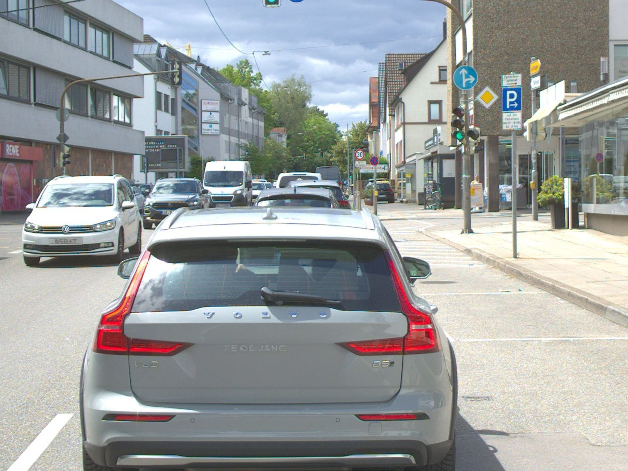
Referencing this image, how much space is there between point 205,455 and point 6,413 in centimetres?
417

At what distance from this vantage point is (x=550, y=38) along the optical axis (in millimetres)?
49936

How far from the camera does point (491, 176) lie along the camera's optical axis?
54969mm

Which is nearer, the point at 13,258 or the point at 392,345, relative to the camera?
the point at 392,345

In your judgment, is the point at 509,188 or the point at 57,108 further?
the point at 57,108

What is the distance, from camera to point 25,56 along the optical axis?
200 feet

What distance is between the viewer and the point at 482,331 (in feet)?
47.0

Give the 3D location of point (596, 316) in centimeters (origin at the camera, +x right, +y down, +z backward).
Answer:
(332, 95, -1579)

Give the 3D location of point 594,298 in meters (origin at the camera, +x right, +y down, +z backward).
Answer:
(3.47, 0.78, -16.60)

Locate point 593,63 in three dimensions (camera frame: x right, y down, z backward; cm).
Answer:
(1040, -635, -4996)

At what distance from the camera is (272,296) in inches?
315

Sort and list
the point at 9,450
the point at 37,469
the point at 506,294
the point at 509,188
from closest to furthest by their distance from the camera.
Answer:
the point at 37,469
the point at 9,450
the point at 506,294
the point at 509,188

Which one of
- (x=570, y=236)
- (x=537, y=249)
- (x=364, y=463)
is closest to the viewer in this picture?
(x=364, y=463)

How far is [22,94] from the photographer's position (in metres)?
62.2

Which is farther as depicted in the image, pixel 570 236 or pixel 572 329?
pixel 570 236

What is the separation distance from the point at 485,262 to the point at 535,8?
89.0 ft

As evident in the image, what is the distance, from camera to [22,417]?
31.1 ft

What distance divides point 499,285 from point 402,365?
14.3 metres

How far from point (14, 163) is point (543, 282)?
147 ft

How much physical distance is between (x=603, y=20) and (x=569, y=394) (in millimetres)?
41560

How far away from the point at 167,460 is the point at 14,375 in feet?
19.2

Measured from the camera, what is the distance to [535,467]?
7794 millimetres

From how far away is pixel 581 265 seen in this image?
21.8 m
